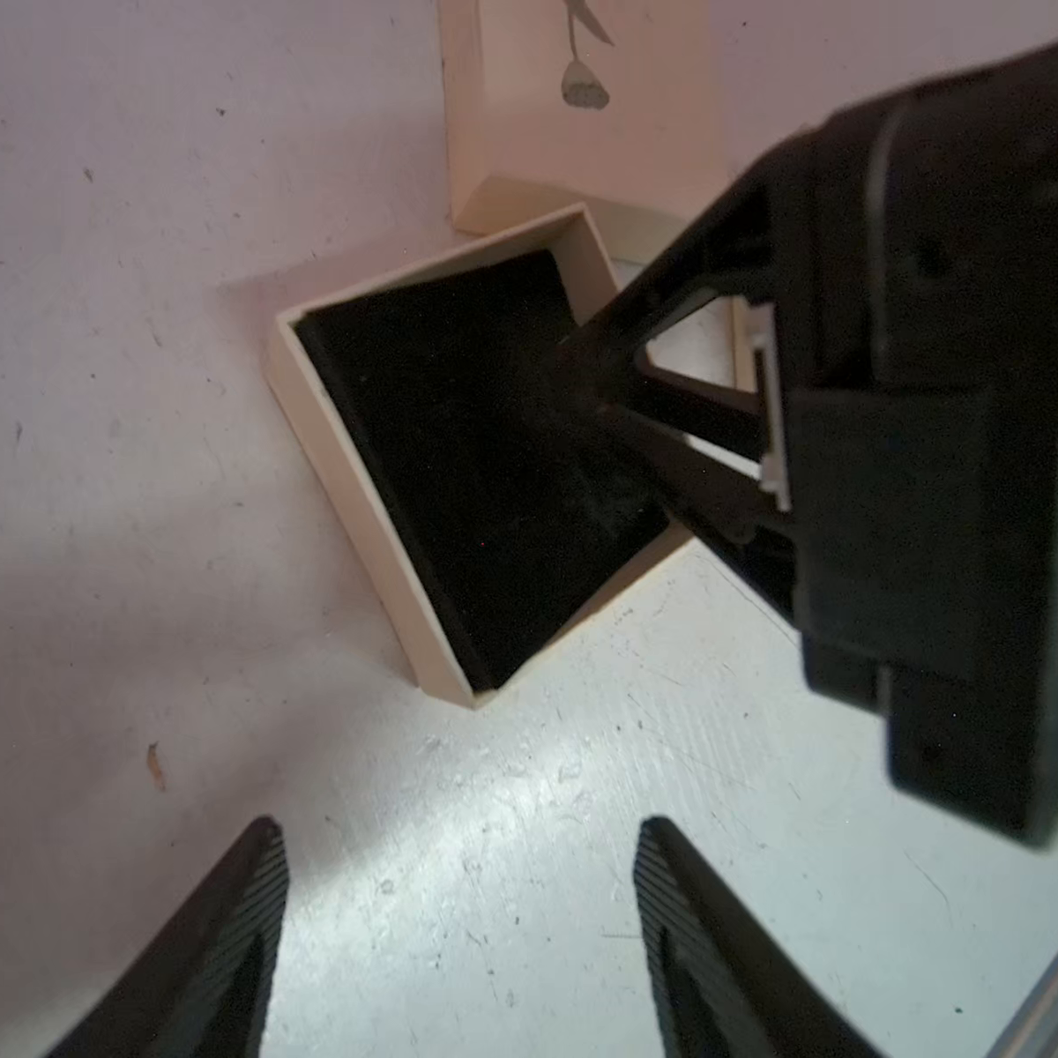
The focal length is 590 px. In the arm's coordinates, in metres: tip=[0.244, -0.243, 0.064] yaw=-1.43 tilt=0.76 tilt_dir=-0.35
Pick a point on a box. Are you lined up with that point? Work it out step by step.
Box: pixel (399, 365)
Where the gripper would land if it went straight down: (369, 783)
Offset right in the picture ~ -0.004 m
Offset up in the picture ~ 0.088 m
Picture right, in the arm's axes = (cos(yaw), sin(yaw)) = (cos(-1.43), sin(-1.43)) = (0.140, -0.990)
Picture up, in the arm's axes = (-sin(yaw), cos(yaw)) = (0.990, 0.140)
Move = offset right * picture right + offset up * picture up = -0.004 * (0.140, -0.990) + 0.088 * (0.990, 0.140) = (0.087, 0.016) m
Target = tip + move = (0.244, -0.243) + (0.087, 0.016) = (0.331, -0.227) m
Length of the move = sqrt(0.087**2 + 0.016**2) = 0.088 m
Lined up (within 0.02 m)? 0.088 >= 0.02, so no
